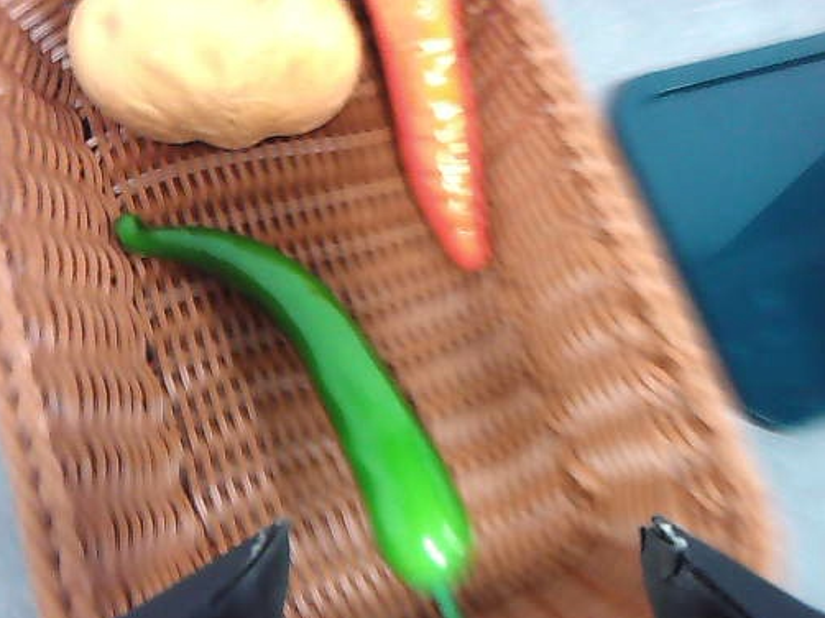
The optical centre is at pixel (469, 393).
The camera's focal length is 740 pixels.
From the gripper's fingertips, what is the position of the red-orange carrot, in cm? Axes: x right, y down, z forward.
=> (-1.2, -12.1, 12.7)
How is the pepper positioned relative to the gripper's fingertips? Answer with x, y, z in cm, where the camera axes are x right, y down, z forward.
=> (-3.3, -2.7, 9.8)
